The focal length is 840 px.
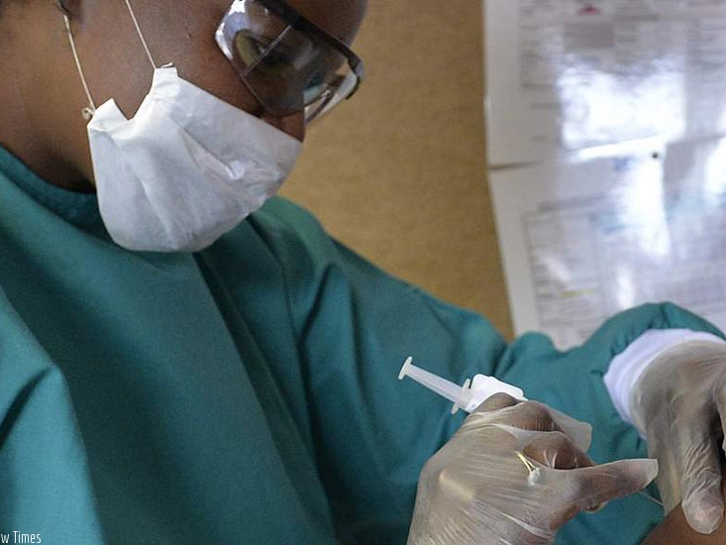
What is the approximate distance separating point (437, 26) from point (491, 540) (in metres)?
0.93

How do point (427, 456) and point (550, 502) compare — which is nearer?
point (550, 502)

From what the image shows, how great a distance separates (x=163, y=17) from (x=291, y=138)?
6.5 inches

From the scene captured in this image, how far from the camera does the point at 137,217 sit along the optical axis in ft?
2.57

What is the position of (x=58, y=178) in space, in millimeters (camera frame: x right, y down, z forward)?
(-292, -90, 808)

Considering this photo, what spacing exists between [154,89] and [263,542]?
432mm

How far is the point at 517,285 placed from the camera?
1.36 metres

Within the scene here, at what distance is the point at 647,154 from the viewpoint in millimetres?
1322

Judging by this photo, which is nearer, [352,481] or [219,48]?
[219,48]

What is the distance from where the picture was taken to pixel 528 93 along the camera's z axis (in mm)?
1318

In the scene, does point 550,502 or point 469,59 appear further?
point 469,59

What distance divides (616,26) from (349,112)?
17.2 inches

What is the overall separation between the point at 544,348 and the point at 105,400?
0.53 metres

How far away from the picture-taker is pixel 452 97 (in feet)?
4.43

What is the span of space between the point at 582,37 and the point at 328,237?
0.55 metres

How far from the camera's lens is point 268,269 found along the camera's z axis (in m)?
1.00

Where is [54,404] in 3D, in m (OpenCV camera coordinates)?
(-0.23, 0.10, 0.62)

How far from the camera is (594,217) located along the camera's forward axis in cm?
133

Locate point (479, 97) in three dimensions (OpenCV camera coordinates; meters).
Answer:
(0.19, -0.28, 1.35)

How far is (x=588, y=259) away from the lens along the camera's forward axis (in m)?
1.34

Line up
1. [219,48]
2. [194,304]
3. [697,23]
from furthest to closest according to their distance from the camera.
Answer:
[697,23], [194,304], [219,48]

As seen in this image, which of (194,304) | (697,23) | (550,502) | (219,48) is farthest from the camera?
(697,23)

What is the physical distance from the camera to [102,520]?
2.09ft
